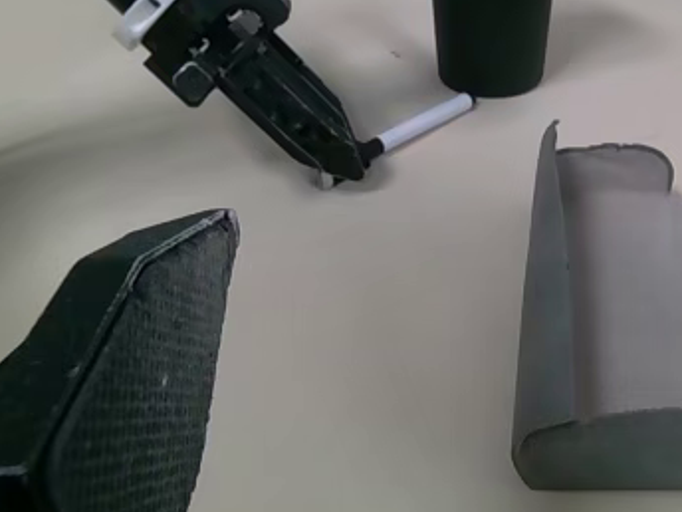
Guess how far the spot at <534, 318> is from the lens. Use a full sentence.
The spot at <534, 318> sits 25.0 centimeters from the camera.
Depth to the spot at <466, 272>, please. Use a full sentence.
The spot at <466, 272> sits 30.0 centimeters from the camera.
Kindly provide the distance between the spot at <645, 183> and the spot at <500, 320>. Use a full sentence.
Going straight from the spot at <645, 183> to the spot at <500, 320> covers 10.6 centimeters.
What is the distance between the camera and the spot at <621, 183>? Use a full sentence.
The range from the camera to the spot at <621, 183> is 33.1 centimeters.
Which is nearer to us in this shot, the spot at <579, 195> or the spot at <500, 320>? Use a full sentence.
For the spot at <579, 195> versus the spot at <500, 320>, closer to the camera is the spot at <500, 320>.
For the spot at <669, 72> and the spot at <645, 183>, whose distance to the camera is larger? Use a full sentence.
Looking at the spot at <669, 72> and the spot at <645, 183>, the one further back is the spot at <669, 72>.
Distance, the spot at <466, 272> to the spot at <669, 72>? Use a full sentence.
The estimated distance from the spot at <669, 72> to the spot at <466, 272> is 22.0 centimeters.
